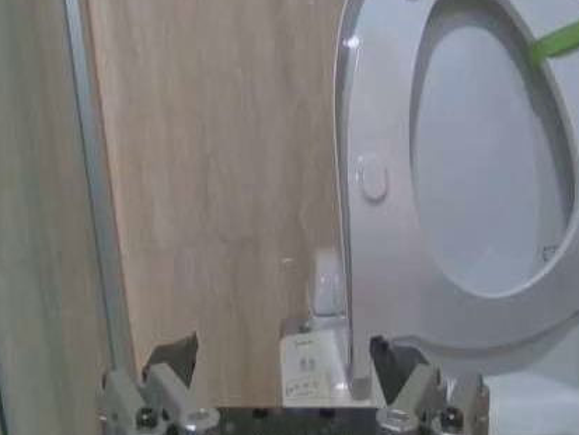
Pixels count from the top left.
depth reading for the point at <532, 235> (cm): 60.5
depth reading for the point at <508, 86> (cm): 62.1
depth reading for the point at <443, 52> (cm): 63.0
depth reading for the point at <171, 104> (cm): 85.6
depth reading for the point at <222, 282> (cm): 90.9
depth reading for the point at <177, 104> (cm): 85.6
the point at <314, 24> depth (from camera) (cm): 86.3
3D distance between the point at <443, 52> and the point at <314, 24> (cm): 30.5
